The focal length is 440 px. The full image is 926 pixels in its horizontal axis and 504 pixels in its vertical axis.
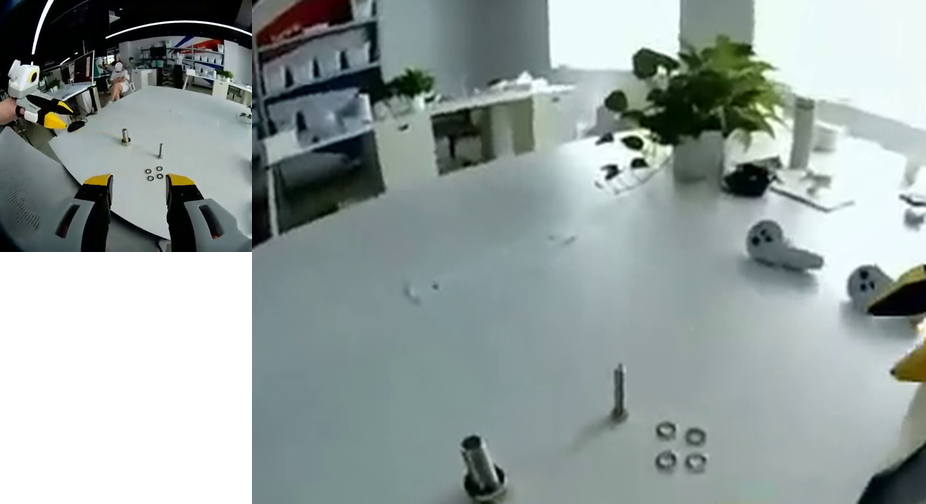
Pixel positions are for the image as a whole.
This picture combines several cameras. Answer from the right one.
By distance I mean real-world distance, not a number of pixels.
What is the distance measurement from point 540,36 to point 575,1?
0.681 m

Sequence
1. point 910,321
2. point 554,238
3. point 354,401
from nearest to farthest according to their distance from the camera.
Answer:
point 354,401
point 910,321
point 554,238

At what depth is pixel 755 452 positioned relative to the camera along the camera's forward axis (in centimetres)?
33.1

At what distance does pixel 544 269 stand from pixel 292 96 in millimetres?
5171

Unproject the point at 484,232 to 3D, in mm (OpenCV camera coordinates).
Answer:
(-188, -39, 783)

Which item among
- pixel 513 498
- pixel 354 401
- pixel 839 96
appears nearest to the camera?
pixel 513 498

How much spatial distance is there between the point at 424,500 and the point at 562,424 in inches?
5.68

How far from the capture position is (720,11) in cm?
237.2

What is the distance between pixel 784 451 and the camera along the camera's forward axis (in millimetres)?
330

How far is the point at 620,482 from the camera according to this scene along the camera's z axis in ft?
1.035

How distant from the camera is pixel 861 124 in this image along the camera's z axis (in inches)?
81.31

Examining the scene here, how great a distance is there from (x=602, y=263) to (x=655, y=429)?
0.319 m

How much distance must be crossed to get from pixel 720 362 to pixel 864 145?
1.665 meters

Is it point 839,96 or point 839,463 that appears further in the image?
point 839,96

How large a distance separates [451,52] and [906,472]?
5900 millimetres

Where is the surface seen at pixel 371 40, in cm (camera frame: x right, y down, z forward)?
(-263.5, -268.4, 444.6)

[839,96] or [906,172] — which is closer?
[906,172]

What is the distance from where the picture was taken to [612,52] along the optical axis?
11.971 feet

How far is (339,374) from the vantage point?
0.444m

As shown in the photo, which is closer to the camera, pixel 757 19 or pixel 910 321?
pixel 910 321

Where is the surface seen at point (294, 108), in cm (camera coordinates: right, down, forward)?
(-337.6, -180.8, 406.2)

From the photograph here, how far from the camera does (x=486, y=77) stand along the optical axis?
5.333 meters

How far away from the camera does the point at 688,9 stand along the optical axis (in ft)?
8.287
